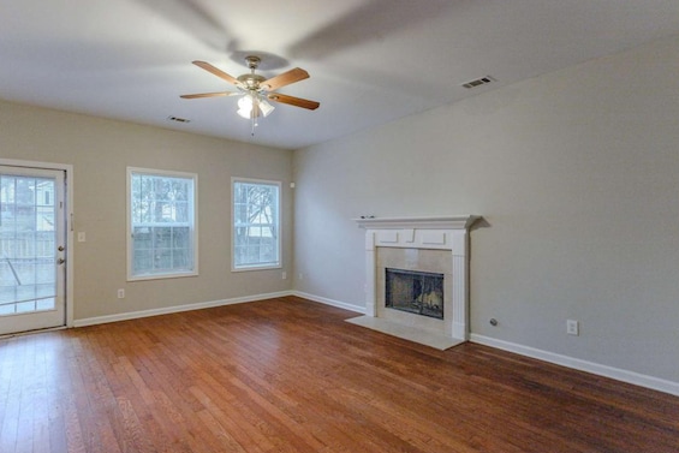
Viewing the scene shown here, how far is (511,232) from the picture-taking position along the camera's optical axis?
141 inches

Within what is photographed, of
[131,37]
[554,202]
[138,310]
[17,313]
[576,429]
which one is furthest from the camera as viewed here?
[138,310]

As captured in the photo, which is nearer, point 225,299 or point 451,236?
point 451,236

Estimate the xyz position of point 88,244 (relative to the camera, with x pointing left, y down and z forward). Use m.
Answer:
(3.26, 0.24, 4.37)

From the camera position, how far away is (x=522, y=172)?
352 centimetres

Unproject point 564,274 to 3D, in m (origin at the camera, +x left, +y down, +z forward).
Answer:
(-2.04, 0.44, 3.22)

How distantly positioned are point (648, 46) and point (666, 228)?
1.42m

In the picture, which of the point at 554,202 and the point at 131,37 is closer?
the point at 131,37

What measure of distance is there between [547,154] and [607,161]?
0.47 meters

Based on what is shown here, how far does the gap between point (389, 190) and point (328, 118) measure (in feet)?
4.14

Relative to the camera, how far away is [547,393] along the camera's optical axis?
8.68 feet

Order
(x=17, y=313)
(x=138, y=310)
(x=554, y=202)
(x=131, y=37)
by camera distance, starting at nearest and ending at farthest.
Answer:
(x=131, y=37) → (x=554, y=202) → (x=17, y=313) → (x=138, y=310)

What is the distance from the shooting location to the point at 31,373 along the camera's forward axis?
2.85 metres

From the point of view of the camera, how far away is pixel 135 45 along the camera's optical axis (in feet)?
8.95

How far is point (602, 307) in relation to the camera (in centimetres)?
300

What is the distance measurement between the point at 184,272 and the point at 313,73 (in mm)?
3563

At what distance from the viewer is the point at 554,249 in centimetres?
328

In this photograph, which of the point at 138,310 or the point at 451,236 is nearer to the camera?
the point at 451,236

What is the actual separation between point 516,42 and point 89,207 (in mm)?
5028

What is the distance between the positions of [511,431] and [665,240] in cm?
193

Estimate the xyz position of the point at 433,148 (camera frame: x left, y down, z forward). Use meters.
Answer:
(-1.13, -0.94, 4.29)

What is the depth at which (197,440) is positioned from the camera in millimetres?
1979

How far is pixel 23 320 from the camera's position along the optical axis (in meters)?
3.95
